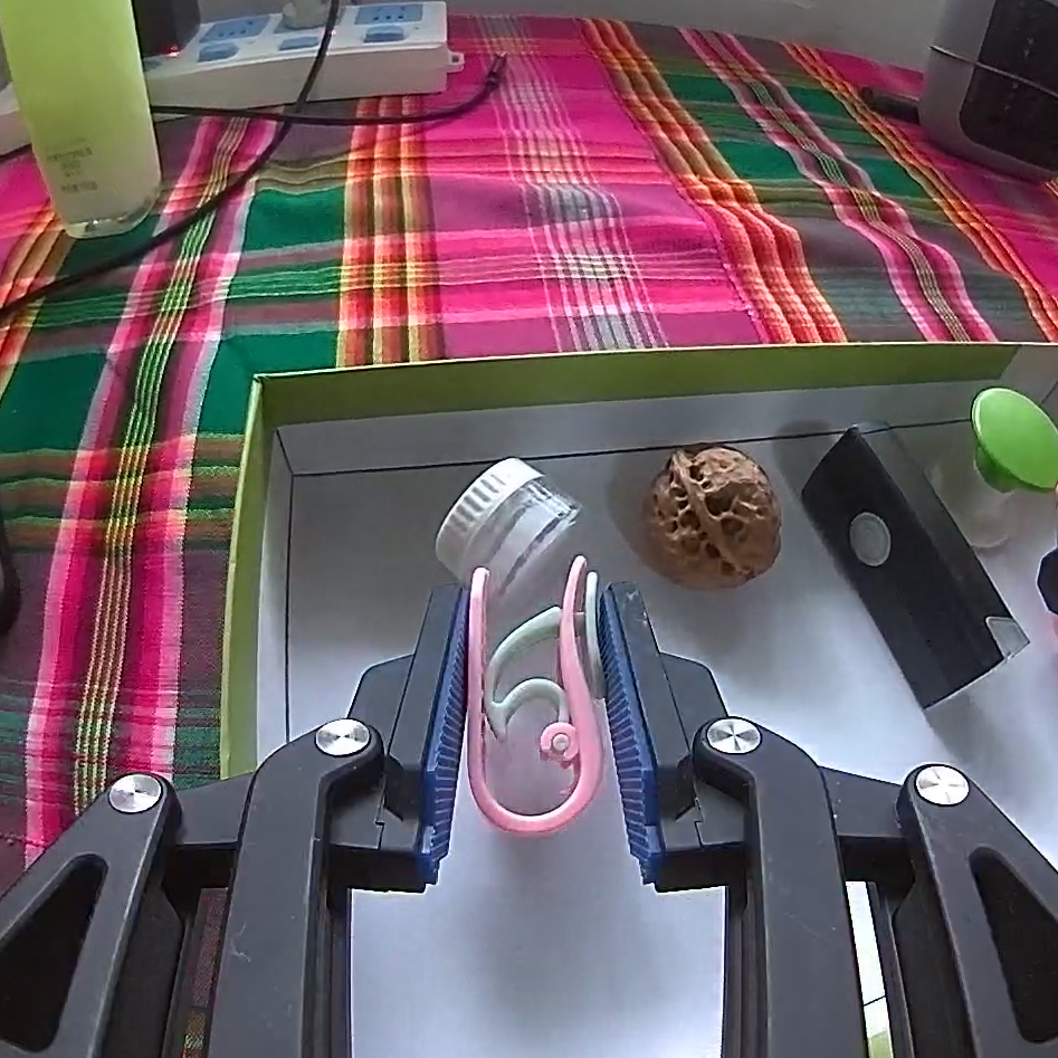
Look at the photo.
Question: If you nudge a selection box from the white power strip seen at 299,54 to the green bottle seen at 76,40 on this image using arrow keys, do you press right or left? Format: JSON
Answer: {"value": "left"}

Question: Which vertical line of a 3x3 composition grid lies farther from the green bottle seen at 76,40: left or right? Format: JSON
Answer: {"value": "right"}

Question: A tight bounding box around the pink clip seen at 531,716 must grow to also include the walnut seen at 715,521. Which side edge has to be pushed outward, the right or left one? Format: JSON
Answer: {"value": "right"}

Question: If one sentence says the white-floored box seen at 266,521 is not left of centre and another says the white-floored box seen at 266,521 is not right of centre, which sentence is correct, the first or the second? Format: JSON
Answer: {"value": "the second"}

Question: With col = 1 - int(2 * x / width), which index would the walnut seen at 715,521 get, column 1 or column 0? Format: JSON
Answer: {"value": "column 0"}

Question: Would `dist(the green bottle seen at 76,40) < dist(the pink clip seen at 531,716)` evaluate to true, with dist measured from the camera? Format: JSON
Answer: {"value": "no"}

